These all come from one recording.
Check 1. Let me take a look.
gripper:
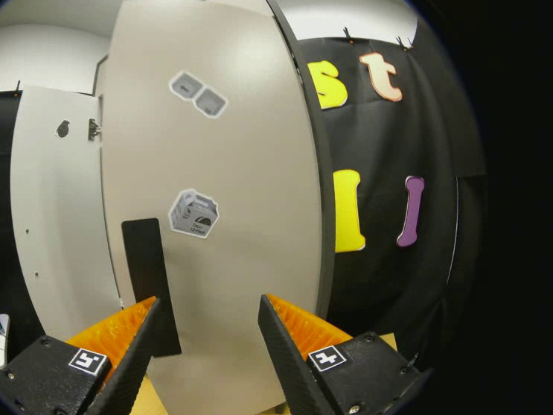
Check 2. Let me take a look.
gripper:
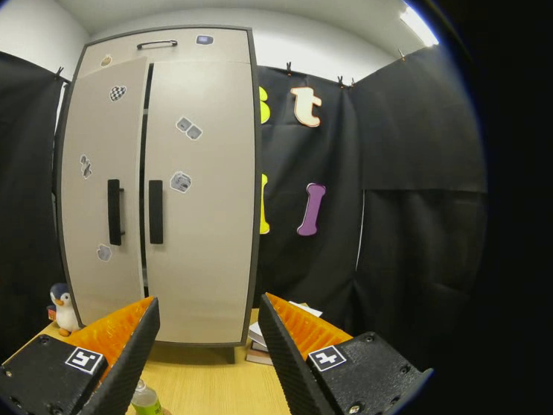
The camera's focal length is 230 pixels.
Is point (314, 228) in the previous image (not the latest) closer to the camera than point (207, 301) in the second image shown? yes
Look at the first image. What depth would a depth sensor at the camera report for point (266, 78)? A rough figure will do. 11 inches
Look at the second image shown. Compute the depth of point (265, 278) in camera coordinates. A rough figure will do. 41 inches
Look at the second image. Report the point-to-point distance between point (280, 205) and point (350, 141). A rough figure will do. 23 inches
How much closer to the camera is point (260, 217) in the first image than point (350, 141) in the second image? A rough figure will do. 32 inches
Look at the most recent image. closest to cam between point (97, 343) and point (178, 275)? point (97, 343)
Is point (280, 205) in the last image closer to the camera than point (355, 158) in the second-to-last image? no
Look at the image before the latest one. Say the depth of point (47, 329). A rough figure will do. 8 inches
